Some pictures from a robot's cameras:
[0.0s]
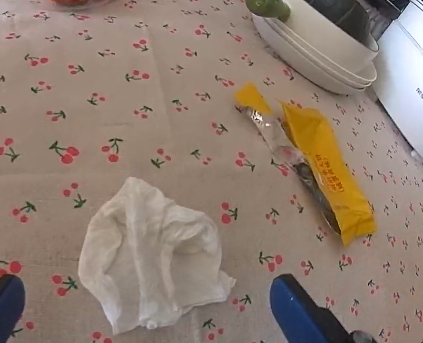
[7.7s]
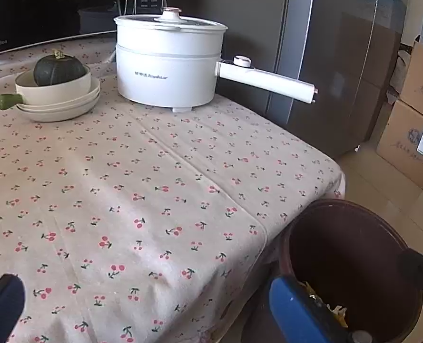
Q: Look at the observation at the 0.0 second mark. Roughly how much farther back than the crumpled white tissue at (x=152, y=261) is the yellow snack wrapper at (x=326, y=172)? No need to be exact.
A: 113 mm
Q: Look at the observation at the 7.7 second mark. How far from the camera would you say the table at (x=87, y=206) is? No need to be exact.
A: 334 mm
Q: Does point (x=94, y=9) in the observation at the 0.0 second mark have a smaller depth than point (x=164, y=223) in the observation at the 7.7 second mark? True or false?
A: True
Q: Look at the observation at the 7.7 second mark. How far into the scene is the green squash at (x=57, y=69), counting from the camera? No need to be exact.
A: 457 mm
